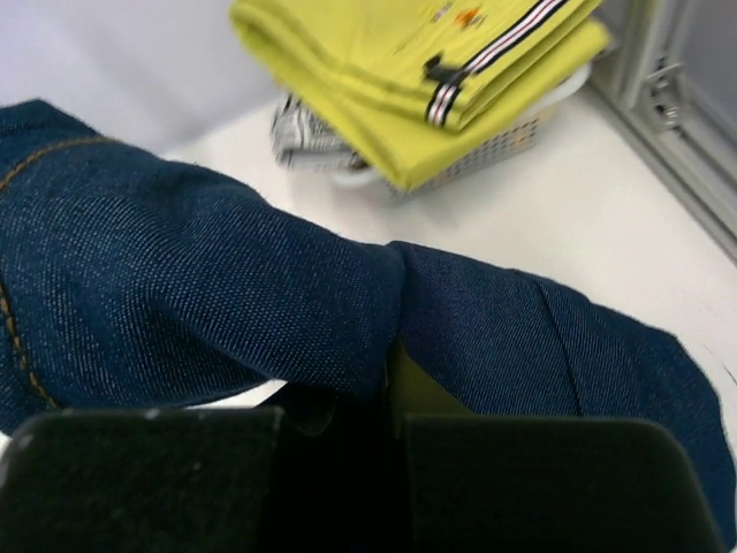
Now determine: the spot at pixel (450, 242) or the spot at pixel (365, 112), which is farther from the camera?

spot at pixel (450, 242)

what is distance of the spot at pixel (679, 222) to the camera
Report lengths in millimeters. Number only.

419

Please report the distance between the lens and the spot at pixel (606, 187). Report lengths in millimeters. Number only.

457

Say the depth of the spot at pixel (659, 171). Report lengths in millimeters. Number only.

442

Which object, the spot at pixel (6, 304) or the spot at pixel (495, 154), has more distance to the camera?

spot at pixel (495, 154)

